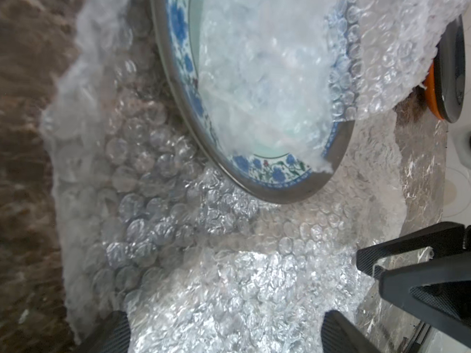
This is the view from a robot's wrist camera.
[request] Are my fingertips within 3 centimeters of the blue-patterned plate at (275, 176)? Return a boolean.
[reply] False
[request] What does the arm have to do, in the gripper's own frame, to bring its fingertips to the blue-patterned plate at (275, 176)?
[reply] 2.9 centimeters right, 3.2 centimeters up and 6.0 centimeters forward
